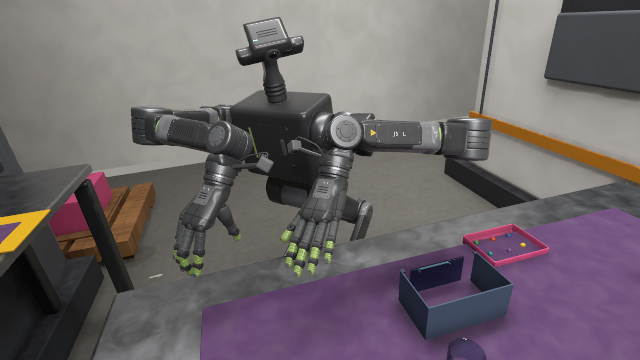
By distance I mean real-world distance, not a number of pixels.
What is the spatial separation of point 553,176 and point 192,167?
319.5 centimetres

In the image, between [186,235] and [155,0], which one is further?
[155,0]

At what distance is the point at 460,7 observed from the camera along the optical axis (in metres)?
4.03

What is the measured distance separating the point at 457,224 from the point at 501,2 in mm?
1995

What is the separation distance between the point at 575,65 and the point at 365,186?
164.6 centimetres

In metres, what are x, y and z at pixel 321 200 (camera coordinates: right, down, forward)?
(0.003, 0.037, 0.607)

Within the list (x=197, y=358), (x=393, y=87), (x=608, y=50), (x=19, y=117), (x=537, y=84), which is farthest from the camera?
(x=393, y=87)

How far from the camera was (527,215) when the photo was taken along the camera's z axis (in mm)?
928

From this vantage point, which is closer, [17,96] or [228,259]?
[228,259]

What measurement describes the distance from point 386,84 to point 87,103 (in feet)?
10.88

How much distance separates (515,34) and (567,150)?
0.81 meters

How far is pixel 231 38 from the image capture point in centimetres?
349.8

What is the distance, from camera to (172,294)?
73.6 centimetres

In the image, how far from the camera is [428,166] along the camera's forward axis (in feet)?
10.59

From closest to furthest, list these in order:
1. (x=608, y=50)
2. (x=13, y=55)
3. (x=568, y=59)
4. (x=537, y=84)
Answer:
(x=608, y=50)
(x=568, y=59)
(x=537, y=84)
(x=13, y=55)

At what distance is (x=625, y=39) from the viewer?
1.52 metres

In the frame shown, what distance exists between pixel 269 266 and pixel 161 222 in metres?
2.12

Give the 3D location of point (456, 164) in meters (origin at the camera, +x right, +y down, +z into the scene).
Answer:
(1.174, -0.133, 2.866)

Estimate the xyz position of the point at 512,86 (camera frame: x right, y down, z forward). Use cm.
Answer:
(128.4, -62.4, 222.3)

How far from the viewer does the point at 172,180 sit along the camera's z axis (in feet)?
10.84

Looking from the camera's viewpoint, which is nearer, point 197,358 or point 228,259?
point 197,358

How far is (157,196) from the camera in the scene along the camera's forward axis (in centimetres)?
300.5

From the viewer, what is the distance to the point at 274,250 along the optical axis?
2.19 metres
